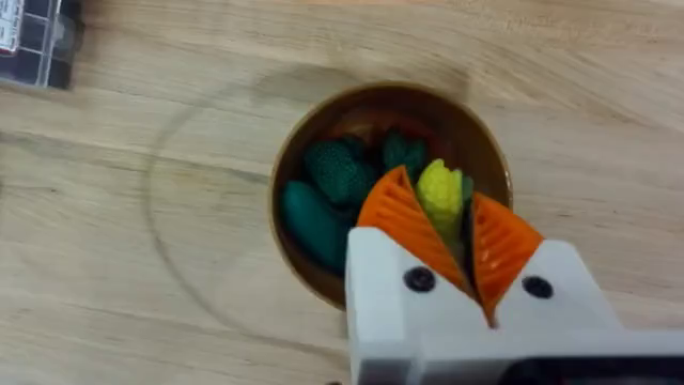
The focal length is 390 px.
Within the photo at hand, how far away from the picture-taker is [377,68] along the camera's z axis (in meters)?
0.285

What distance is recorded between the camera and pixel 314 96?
287 mm
